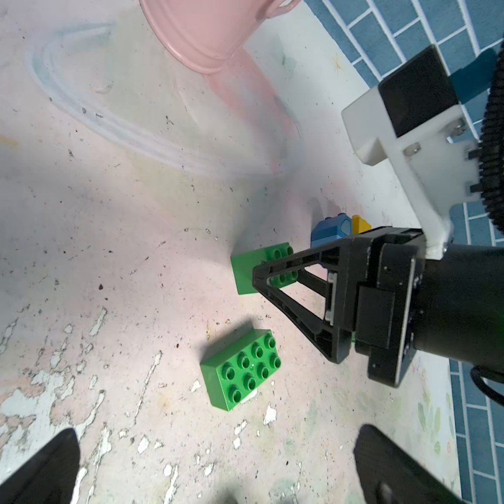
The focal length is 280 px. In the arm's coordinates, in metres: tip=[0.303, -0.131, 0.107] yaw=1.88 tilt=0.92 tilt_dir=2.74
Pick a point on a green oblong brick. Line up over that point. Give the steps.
Green oblong brick: pixel (240, 368)
Going straight down, the gripper lands at: (111, 385)
Error right in the picture ≈ 0.087 m
Error up in the picture ≈ 0.003 m
Picture right, in the arm's axes = (cos(yaw), sin(yaw)) = (cos(1.88), sin(1.88)) = (-0.304, 0.953)
Picture up, in the arm's axes = (-sin(yaw), cos(yaw)) = (-0.953, -0.304)
Move = error right * picture right + error up * picture up = 0.087 * (-0.304, 0.953) + 0.003 * (-0.953, -0.304) = (-0.029, 0.082) m
Target = tip + move = (0.303, -0.131) + (-0.029, 0.082) = (0.274, -0.049) m
Distance to move = sqrt((-0.029)^2 + 0.082^2) = 0.087 m
Lined up already (within 0.02 m)? 0.087 >= 0.02, so no
